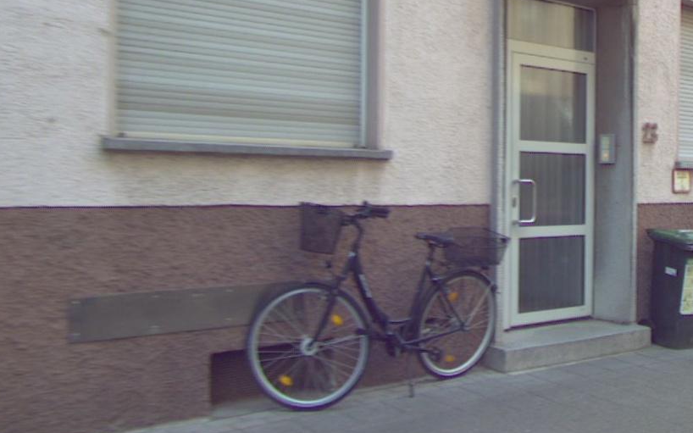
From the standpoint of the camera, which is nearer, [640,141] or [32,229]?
[32,229]

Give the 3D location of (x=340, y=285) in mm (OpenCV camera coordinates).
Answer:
(-25, 380, 4913)

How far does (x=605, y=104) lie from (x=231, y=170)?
3400mm

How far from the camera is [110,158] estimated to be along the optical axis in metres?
4.52

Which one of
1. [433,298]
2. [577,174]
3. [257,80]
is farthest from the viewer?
[577,174]

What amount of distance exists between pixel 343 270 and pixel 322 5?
1.61 metres

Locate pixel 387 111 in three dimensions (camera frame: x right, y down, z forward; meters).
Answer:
(0.27, -0.65, 5.42)

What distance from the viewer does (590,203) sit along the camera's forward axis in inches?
266

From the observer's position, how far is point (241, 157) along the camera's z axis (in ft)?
16.0

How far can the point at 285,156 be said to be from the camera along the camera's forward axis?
16.5 feet

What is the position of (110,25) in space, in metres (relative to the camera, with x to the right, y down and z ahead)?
(-1.19, -0.94, 4.50)

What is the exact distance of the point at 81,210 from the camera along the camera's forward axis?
14.5 feet

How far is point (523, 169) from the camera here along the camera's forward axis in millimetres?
6329

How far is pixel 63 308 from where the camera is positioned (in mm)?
4408

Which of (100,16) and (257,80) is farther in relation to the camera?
(257,80)

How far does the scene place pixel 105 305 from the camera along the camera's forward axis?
449cm

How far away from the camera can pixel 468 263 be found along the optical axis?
17.8 ft

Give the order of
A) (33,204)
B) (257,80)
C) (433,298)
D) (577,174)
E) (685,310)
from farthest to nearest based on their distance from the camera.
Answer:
1. (577,174)
2. (685,310)
3. (433,298)
4. (257,80)
5. (33,204)

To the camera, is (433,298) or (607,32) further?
(607,32)

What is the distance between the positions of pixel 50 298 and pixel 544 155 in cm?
446

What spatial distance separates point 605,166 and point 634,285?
0.97 meters

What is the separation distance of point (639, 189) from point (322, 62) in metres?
2.96

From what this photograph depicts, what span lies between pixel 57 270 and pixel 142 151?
71 centimetres
